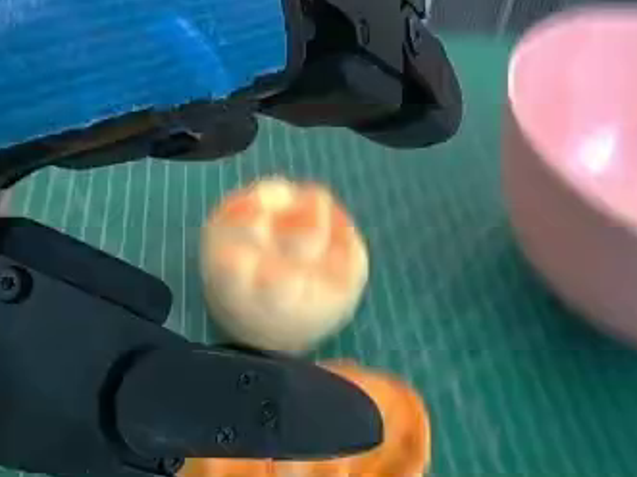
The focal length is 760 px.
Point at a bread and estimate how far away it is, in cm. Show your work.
Position in the image: (283, 254)
Edges: (203, 266), (366, 266)
Apparent span = 366 − 203 = 163 px
True span ≈ 7.0 cm
Depth = focal length × true span ÷ apparent span = 760 × 7.0 ÷ 163 = 32.6 cm
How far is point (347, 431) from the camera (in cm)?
12.8
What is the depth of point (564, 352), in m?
0.35
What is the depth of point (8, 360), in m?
0.08
